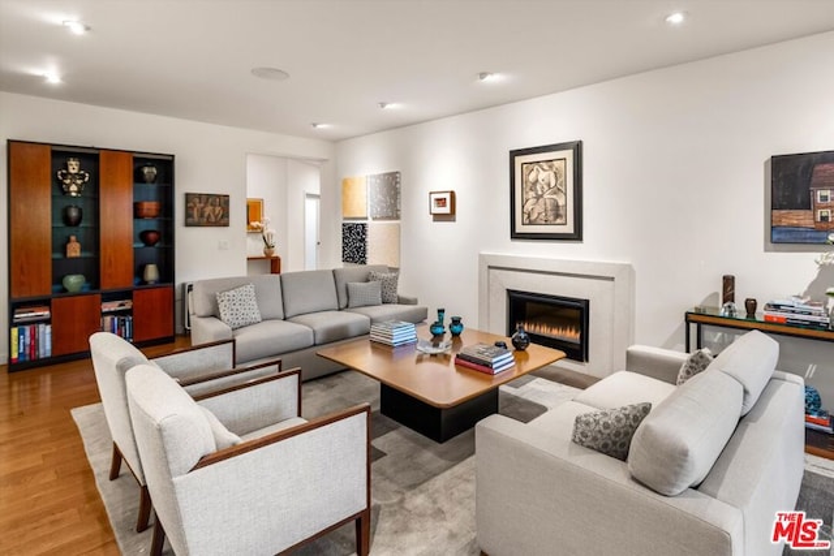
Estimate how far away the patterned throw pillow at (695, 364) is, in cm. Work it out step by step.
Endpoints: (676, 379), (713, 355)
Real span ≈ 22.4 cm
Span in pixels = √((713 - 676)² + (379 - 355)²) = 44 px
Focal length ≈ 460 px
Depth = focal length · real span / span in pixels = 460 · 22.4 / 44 = 234.2 cm
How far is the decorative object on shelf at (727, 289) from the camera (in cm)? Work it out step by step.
Endpoints: (728, 274), (728, 303)
Real span ≈ 21.7 cm
Span in pixels = 303 - 274 = 29 px
Depth = focal length · real span / span in pixels = 460 · 21.7 / 29 = 344.2 cm
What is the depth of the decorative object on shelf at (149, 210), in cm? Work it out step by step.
Endpoints: (133, 209), (161, 209)
Real span ≈ 31.9 cm
Span in pixels = 161 - 133 = 28 px
Depth = focal length · real span / span in pixels = 460 · 31.9 / 28 = 524.1 cm
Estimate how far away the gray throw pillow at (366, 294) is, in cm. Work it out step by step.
Endpoints: (347, 294), (381, 294)
Real span ≈ 38.3 cm
Span in pixels = 381 - 347 = 34 px
Depth = focal length · real span / span in pixels = 460 · 38.3 / 34 = 518.2 cm
